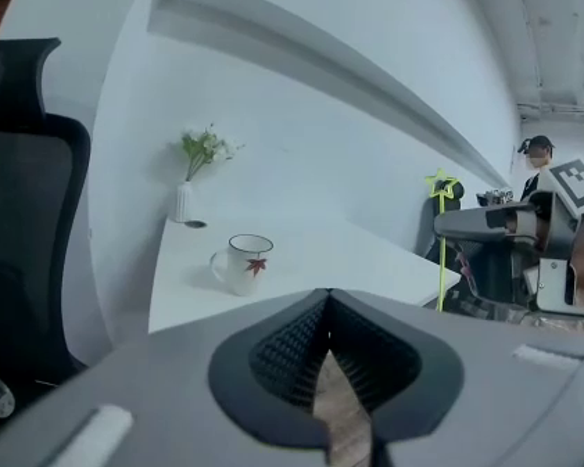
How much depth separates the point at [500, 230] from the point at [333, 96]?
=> 24.9 inches
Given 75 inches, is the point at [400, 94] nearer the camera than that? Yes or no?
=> yes
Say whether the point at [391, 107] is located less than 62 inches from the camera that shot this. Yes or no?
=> yes
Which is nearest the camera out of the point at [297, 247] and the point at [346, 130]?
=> the point at [297, 247]
